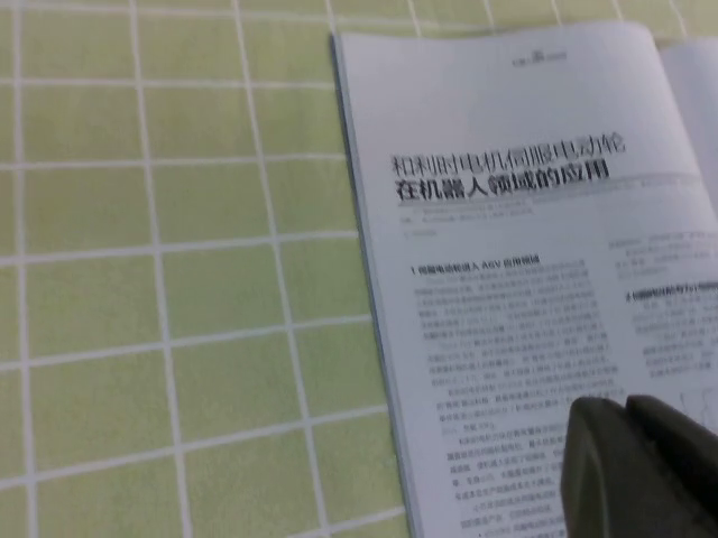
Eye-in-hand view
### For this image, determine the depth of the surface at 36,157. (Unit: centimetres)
It's roughly 30.5 cm from the lens.

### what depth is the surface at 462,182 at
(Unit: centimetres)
About 36.5 cm from the camera.

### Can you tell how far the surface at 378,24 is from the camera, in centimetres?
Approximately 39.5 cm.

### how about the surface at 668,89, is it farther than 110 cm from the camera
no

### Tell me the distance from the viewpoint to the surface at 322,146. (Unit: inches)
Approximately 13.8 in.

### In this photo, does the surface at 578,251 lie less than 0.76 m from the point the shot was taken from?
yes

